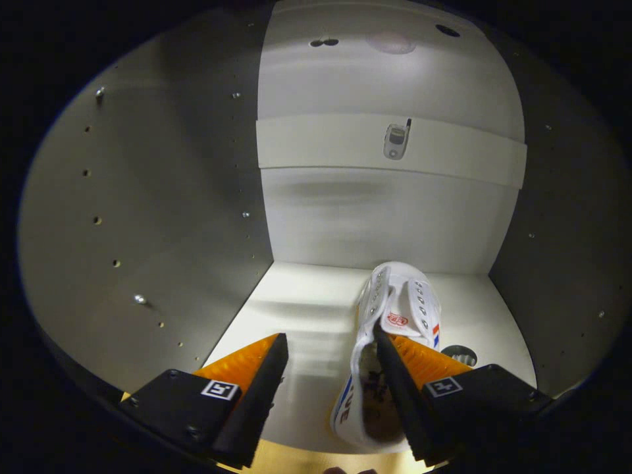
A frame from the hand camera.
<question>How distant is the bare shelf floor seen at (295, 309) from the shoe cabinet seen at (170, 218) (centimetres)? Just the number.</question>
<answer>16.0</answer>
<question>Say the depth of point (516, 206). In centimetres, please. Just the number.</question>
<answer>19.1</answer>
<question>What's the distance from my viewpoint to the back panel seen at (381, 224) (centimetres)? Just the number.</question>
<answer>25.3</answer>
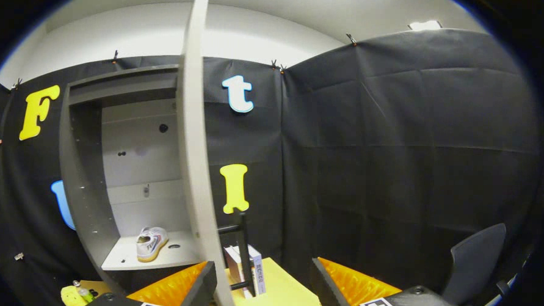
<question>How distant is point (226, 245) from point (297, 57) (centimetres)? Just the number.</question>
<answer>156.9</answer>
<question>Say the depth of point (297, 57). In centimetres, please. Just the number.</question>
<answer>136.5</answer>
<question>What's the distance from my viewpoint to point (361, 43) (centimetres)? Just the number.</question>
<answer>81.0</answer>
